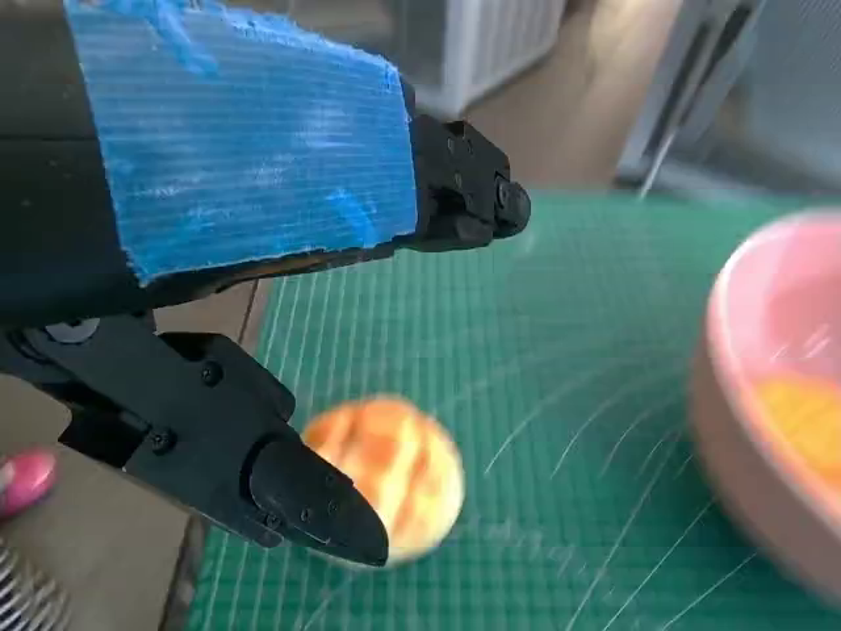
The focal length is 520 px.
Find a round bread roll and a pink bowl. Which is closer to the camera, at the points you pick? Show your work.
Round bread roll: pixel (401, 459), depth ≈ 22.1 cm
Pink bowl: pixel (772, 327), depth ≈ 28.6 cm
Depths: 22.1 < 28.6
Closer to the camera: round bread roll
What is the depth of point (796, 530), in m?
0.187
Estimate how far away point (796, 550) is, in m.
0.192
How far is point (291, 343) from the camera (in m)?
0.308
